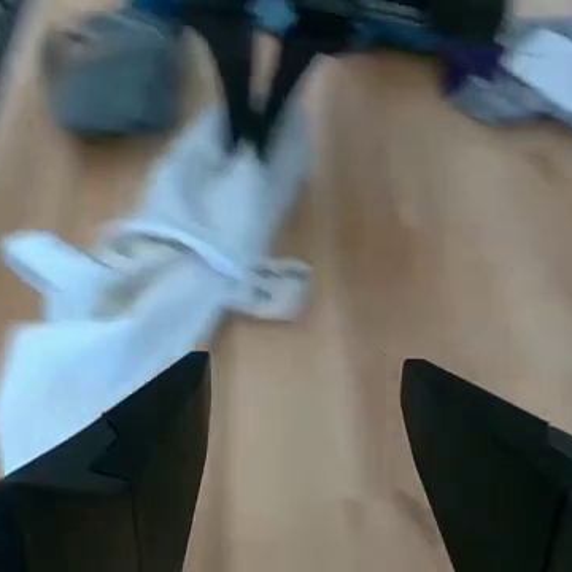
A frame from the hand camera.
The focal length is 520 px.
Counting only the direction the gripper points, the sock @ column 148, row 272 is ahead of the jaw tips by 4.4in.
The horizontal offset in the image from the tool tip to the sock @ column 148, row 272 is 2.3in to the left.
